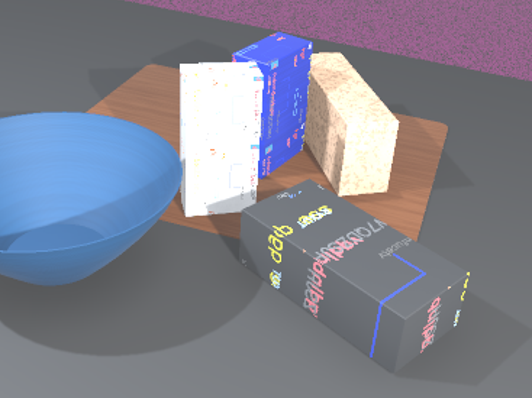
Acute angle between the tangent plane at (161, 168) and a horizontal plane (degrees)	57°
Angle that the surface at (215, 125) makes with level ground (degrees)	90°
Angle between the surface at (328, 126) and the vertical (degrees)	0°
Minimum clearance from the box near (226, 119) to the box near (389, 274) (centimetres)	4.3 cm
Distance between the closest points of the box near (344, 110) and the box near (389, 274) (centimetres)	6.0 cm
